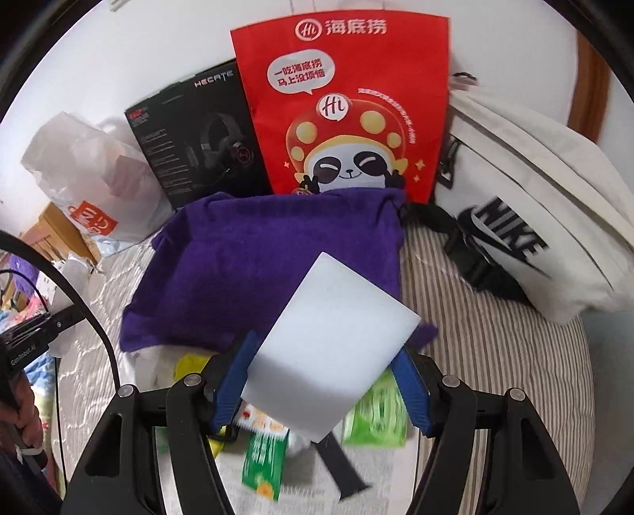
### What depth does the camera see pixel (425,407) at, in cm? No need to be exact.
6 cm

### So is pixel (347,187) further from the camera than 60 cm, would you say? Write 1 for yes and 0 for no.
0

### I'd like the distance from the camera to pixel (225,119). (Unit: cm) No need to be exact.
25 cm

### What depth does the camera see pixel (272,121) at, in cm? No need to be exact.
25 cm

